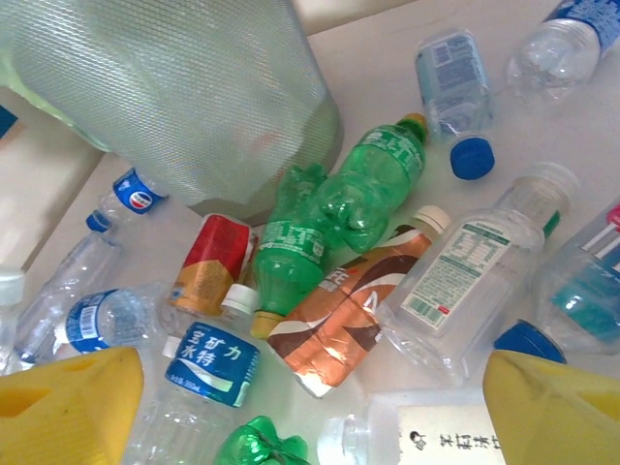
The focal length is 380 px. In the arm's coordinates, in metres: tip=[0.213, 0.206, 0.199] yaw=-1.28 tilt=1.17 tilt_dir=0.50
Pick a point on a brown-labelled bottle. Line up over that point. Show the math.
Brown-labelled bottle: at (339, 320)
Going straight down, the gripper lands at: (425, 444)
Offset right in the picture ≈ -0.043 m
Offset up in the picture ≈ 0.073 m
Picture right, in the arm's axes = (cos(yaw), sin(yaw)) = (cos(-1.28), sin(-1.28)) = (0.287, -0.958)
Picture up, in the arm's axes = (-sin(yaw), cos(yaw)) = (0.958, 0.287)
Move = offset right × picture right + offset up × picture up = -0.043 × (0.287, -0.958) + 0.073 × (0.958, 0.287) = (0.058, 0.062) m
Goal = tip + move = (0.213, 0.206) + (0.058, 0.062) = (0.271, 0.268) m
Length of the move = √(0.058² + 0.062²) = 0.085 m
Lined up already (within 0.02 m)? 0.085 ≥ 0.02, so no
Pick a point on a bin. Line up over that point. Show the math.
Bin: at (174, 97)
Going straight down, the gripper lands at: (425, 444)
Offset right in the picture ≈ -0.124 m
Offset up in the picture ≈ 0.221 m
Picture right, in the arm's axes = (cos(yaw), sin(yaw)) = (cos(-1.28), sin(-1.28)) = (0.287, -0.958)
Picture up, in the arm's axes = (-sin(yaw), cos(yaw)) = (0.958, 0.287)
Move = offset right × picture right + offset up × picture up = -0.124 × (0.287, -0.958) + 0.221 × (0.958, 0.287) = (0.176, 0.182) m
Goal = tip + move = (0.213, 0.206) + (0.176, 0.182) = (0.389, 0.388) m
Length of the move = √(0.176² + 0.182²) = 0.253 m
Lined up already (within 0.02 m)? 0.253 ≥ 0.02, so no
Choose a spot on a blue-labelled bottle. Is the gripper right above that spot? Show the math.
Blue-labelled bottle: at (208, 363)
Going straight down, the gripper lands at: (425, 444)
Offset right in the picture ≈ -0.144 m
Offset up in the picture ≈ 0.059 m
Picture right, in the arm's axes = (cos(yaw), sin(yaw)) = (cos(-1.28), sin(-1.28)) = (0.287, -0.958)
Picture up, in the arm's axes = (-sin(yaw), cos(yaw)) = (0.958, 0.287)
Move = offset right × picture right + offset up × picture up = -0.144 × (0.287, -0.958) + 0.059 × (0.958, 0.287) = (0.015, 0.155) m
Goal = tip + move = (0.213, 0.206) + (0.015, 0.155) = (0.228, 0.361) m
Length of the move = √(0.015² + 0.155²) = 0.156 m
Lined up (within 0.02 m)? 0.156 ≥ 0.02, so no
